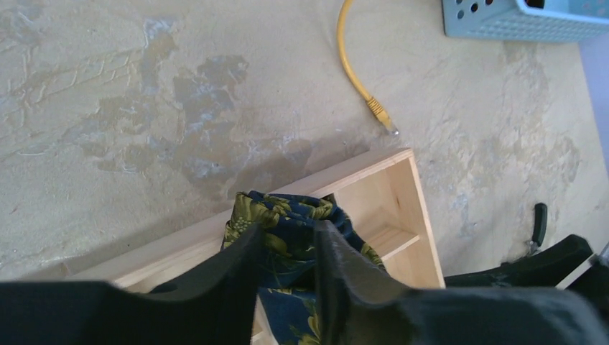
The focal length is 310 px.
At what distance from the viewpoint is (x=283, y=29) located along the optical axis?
0.25 metres

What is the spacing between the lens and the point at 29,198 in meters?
0.18

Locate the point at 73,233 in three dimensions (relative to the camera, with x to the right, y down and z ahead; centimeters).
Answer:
(-14.7, 3.6, 19.0)

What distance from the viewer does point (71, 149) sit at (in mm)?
189

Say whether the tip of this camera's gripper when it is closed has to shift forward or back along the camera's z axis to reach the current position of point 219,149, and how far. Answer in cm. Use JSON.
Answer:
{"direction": "forward", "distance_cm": 8.2}

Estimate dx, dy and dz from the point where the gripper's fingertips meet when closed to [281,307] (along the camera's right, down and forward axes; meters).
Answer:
(-0.006, 0.041, 0.006)

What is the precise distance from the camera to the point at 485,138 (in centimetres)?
37.5

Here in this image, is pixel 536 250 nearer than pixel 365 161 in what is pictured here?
No

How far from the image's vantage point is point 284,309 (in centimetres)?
15.4

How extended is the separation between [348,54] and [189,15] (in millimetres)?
136

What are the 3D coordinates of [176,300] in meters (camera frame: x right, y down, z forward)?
(-0.026, 0.025, 0.060)

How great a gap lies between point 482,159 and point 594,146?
0.959ft

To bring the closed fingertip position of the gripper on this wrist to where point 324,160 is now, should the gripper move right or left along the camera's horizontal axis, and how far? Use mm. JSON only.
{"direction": "right", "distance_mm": 22}

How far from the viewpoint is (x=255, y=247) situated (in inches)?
4.95

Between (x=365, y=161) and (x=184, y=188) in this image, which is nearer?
(x=184, y=188)

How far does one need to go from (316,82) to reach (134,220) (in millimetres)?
176

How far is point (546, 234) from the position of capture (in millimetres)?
448

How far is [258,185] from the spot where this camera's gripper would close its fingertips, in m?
0.10

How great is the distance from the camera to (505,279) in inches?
10.72

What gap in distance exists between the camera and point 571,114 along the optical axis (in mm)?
468

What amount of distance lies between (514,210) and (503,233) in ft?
0.12

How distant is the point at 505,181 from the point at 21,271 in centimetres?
48.0

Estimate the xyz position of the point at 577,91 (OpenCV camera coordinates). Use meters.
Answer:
(0.416, -0.130, 0.474)

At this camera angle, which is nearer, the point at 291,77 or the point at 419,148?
the point at 291,77

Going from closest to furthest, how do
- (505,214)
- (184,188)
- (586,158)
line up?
(184,188) → (505,214) → (586,158)

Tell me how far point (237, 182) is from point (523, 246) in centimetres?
40.7

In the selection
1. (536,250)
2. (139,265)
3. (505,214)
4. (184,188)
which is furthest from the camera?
(536,250)
